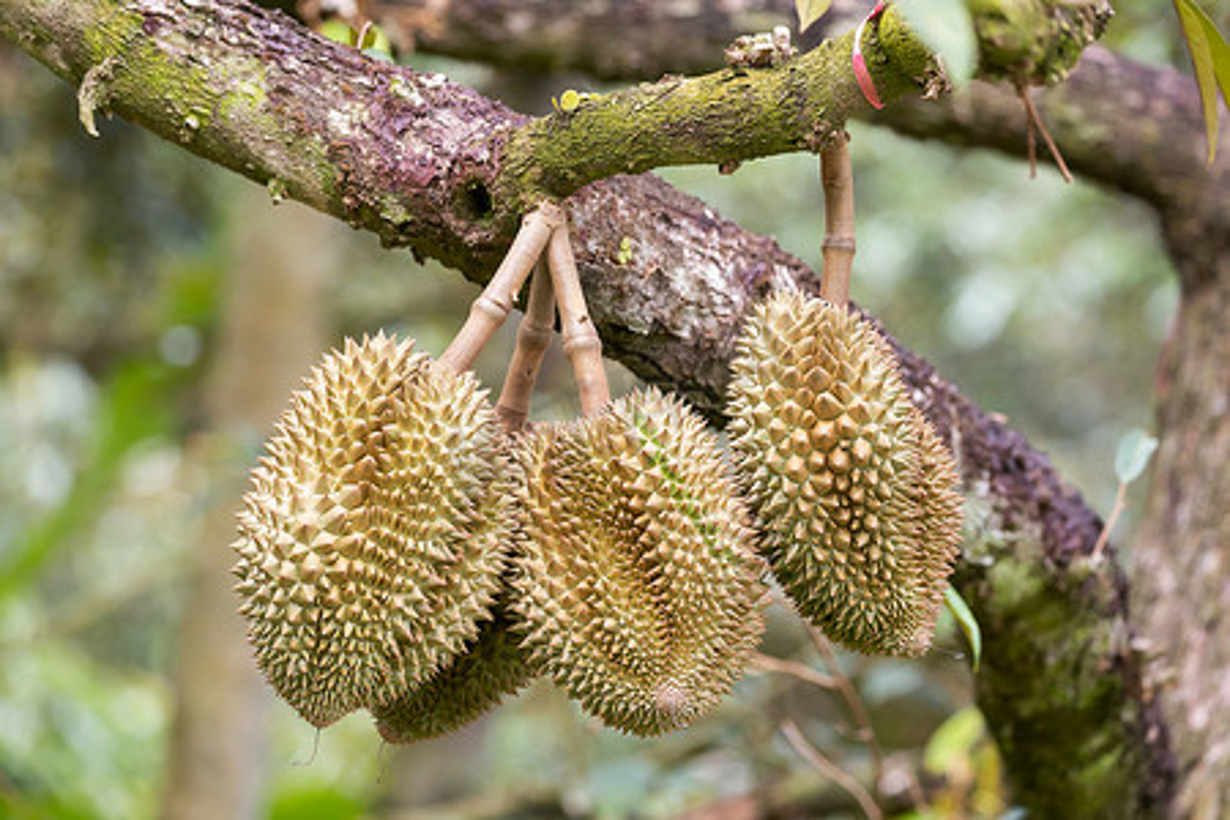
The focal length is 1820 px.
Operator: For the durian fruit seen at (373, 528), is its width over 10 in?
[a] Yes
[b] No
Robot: b
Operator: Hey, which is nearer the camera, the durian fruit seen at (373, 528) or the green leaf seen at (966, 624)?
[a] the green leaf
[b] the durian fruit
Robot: b
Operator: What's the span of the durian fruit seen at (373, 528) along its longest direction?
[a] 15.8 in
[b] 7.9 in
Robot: b
